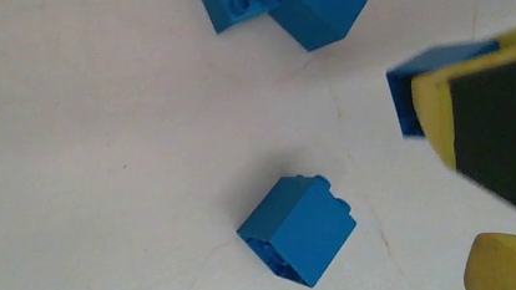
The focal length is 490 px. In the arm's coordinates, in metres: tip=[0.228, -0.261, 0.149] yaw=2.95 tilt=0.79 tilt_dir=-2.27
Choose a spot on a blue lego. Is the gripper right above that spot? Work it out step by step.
Blue lego: pixel (299, 228)
Going straight down, the gripper lands at: (85, 221)
Gap right in the picture ≈ 0.088 m
Gap up in the picture ≈ -0.004 m
Picture right, in the arm's axes = (cos(yaw), sin(yaw)) = (cos(2.95), sin(2.95)) = (-0.982, 0.190)
Picture up, in the arm's axes = (-sin(yaw), cos(yaw)) = (-0.190, -0.982)
Move = gap right × picture right + gap up × picture up = 0.088 × (-0.982, 0.190) + (-0.004) × (-0.190, -0.982) = (-0.086, 0.021) m
Target = tip + move = (0.228, -0.261) + (-0.086, 0.021) = (0.142, -0.240) m
Length of the move = √((-0.086)² + 0.021²) = 0.089 m
Lined up (within 0.02 m)? 0.089 ≥ 0.02, so no
